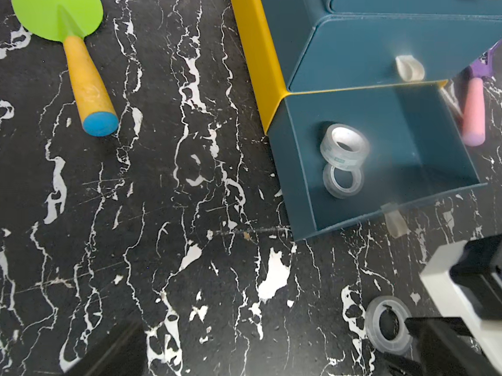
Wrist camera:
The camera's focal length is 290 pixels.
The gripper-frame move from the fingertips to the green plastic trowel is 22 cm left, 10 cm up and 26 cm forward.
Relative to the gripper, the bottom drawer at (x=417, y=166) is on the right.
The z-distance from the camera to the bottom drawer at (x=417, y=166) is 34 cm.
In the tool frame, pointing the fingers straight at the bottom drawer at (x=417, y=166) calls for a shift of 16 cm right and 6 cm down.
